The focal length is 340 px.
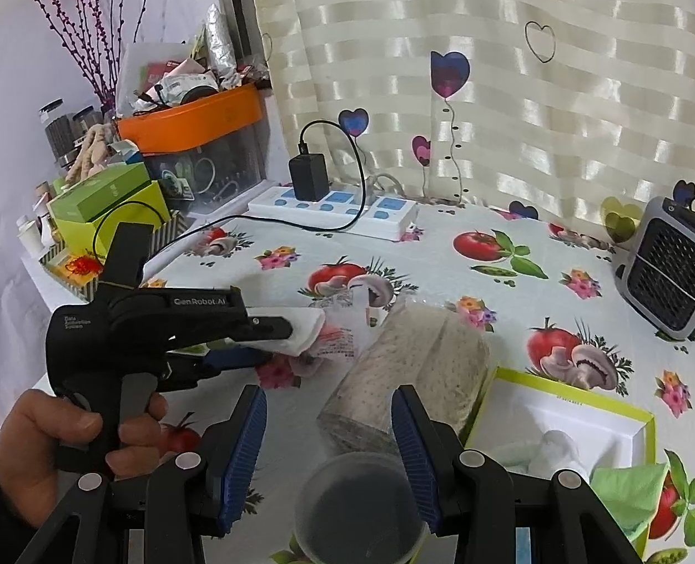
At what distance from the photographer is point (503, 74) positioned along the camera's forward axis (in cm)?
33.1

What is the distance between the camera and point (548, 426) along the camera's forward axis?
21.3 centimetres

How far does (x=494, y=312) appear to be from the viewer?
32.1cm

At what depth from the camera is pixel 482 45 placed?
318mm

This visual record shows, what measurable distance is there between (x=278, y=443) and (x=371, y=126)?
45.7 centimetres

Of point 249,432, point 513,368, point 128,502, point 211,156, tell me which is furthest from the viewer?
point 211,156

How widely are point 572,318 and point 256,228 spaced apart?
17.58 inches

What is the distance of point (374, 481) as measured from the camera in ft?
0.51

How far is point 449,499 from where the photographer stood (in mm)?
66

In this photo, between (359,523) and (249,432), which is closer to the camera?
(249,432)

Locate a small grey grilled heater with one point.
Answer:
[672,274]

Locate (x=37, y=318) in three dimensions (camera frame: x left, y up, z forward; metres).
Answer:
(1.044, -0.097, 0.793)

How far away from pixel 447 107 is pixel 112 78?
2.609ft

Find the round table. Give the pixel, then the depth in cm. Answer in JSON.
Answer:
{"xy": [438, 269], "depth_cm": 38.4}

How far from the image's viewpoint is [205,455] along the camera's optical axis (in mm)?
74

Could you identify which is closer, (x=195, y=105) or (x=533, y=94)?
(x=533, y=94)

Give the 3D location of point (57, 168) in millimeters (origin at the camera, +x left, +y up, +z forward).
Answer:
(836, 359, 688)

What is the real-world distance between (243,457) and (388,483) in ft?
0.33

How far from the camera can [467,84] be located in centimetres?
36.5
